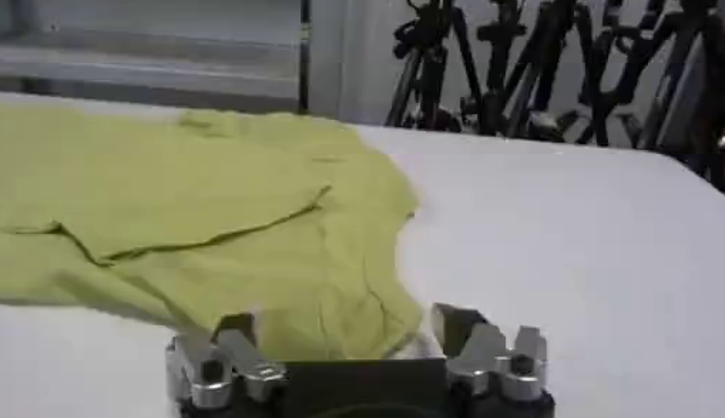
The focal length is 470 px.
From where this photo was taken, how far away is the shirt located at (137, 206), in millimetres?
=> I'd say 337mm.
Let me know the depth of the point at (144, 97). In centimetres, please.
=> Close to 137.0cm.
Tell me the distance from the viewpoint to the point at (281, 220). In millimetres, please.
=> The point at (281, 220) sits about 335mm away.
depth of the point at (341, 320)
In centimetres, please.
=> Depth: 23.9cm.
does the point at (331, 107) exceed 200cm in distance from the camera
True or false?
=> False.
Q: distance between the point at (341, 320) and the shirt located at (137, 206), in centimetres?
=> Estimated: 19.1cm.
